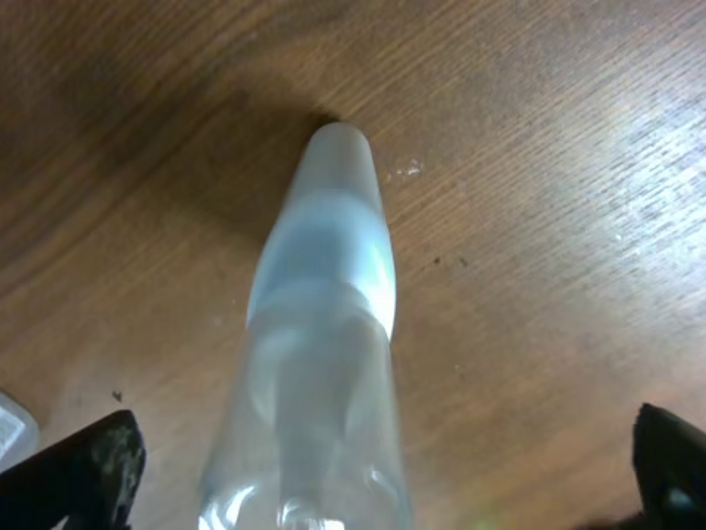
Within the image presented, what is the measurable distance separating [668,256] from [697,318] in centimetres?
4.0

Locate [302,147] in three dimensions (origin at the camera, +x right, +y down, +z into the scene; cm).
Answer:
(-1.9, -4.4, 18.2)

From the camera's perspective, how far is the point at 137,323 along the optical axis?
216mm

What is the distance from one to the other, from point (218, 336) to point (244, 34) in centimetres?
12.7

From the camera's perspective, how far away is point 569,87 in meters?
0.17

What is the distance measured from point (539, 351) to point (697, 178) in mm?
99

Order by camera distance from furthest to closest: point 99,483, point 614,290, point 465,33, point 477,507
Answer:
point 477,507, point 614,290, point 465,33, point 99,483

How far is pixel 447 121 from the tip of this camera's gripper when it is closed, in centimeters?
12.6

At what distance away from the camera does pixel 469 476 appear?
26.1 cm

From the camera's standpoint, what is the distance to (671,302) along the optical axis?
0.698 ft

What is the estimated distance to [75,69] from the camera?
17.0 centimetres

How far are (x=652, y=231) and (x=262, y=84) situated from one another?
17.0cm

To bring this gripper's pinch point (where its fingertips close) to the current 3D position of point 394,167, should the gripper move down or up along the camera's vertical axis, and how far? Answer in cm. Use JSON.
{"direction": "up", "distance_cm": 7.3}

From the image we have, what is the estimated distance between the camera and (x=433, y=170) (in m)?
0.19

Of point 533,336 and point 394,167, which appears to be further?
point 533,336

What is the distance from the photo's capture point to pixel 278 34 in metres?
0.17

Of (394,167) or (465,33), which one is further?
(394,167)

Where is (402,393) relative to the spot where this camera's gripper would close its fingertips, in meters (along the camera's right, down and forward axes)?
(0.021, 0.029, 0.140)

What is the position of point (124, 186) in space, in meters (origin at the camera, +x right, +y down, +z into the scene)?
(-0.089, -0.031, 0.188)

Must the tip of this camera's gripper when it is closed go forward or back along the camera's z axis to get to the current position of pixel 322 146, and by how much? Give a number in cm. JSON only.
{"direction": "forward", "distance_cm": 7.8}

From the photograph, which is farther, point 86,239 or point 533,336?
point 533,336

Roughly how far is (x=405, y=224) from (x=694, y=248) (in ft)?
0.42

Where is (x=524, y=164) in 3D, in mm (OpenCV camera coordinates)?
(67, -40, 185)

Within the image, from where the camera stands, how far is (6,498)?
64mm

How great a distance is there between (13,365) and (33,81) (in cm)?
13.2

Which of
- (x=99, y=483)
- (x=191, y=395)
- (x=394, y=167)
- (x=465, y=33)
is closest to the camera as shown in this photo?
(x=99, y=483)

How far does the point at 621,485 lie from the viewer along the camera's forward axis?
265mm
